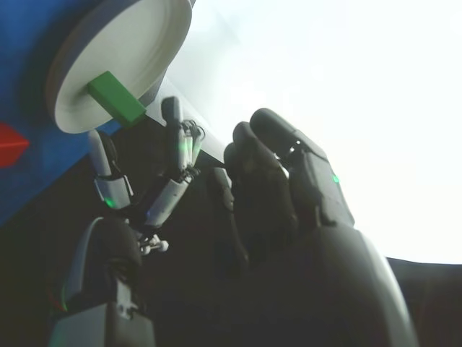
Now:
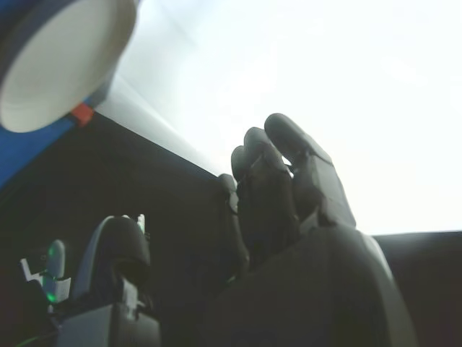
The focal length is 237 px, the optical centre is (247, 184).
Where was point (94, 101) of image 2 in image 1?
[141, 101]
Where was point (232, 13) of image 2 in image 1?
[286, 12]
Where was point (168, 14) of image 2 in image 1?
[219, 15]
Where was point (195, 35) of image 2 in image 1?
[245, 35]
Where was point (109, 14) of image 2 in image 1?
[163, 15]
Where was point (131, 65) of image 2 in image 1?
[178, 66]
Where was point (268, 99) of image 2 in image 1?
[316, 103]
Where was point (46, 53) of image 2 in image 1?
[101, 54]
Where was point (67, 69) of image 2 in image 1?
[120, 71]
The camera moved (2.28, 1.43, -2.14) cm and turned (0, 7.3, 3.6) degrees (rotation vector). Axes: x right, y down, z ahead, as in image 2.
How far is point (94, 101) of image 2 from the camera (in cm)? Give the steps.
Match in image 1: (141, 101)
Lens distortion: small
With the camera's turn undone = (141, 101) rotated by (0, -7.3, -3.6) degrees = (97, 103)
Parallax in x = 97 - 94 = 3 px, too small to triangulate
Depth ≈ 56.6 cm
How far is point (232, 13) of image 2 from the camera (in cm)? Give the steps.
Match in image 1: (286, 12)
Lens distortion: small
With the camera's turn undone = (286, 12) rotated by (0, -7.3, -3.6) degrees = (245, 13)
Parallax in x = 245 - 232 = 13 px
Pixels from centre = 245 - 247 = -2 px
Depth = (focal length · move right - pixels from centre · move ahead) / parallax = (237 · 2.28 - (-2) · (-2.14)) / 13 = (540.36 - 4.28) / 13 = 536.08 / 13 = 41.2 cm
